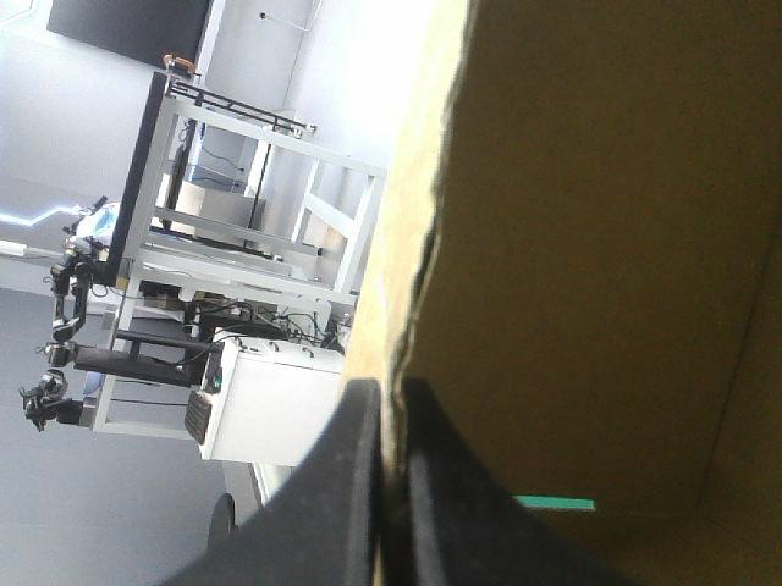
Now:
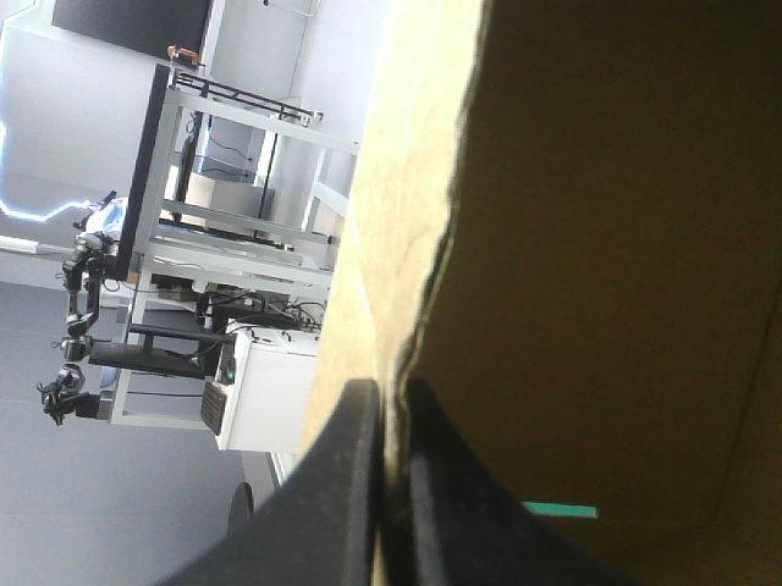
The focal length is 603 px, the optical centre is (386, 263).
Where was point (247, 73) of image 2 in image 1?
[242, 84]
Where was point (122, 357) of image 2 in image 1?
[107, 363]
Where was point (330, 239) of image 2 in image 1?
[320, 251]
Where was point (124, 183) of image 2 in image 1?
[115, 189]
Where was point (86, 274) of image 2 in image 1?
[73, 278]
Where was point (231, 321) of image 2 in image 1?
[219, 330]
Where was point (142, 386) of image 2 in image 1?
[126, 393]
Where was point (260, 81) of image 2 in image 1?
[255, 92]
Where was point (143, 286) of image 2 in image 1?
[131, 292]
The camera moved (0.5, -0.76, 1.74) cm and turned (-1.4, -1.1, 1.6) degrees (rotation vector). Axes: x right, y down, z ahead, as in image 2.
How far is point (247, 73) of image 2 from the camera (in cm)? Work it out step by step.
In image 1: (242, 84)
Lens distortion: small
Corrected for the turn = (242, 84) rotated by (1.4, 1.1, -1.6) degrees = (248, 73)
Shift in x = 248 − 247 = 1 px, too small to triangulate
Estimated depth ≈ 527.3 cm
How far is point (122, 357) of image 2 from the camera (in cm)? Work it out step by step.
In image 1: (107, 363)
Lens distortion: small
Corrected for the turn = (107, 363) rotated by (1.4, 1.1, -1.6) degrees = (125, 355)
Shift in x = 125 − 122 = 3 px, too small to triangulate
Estimated depth ≈ 240.8 cm
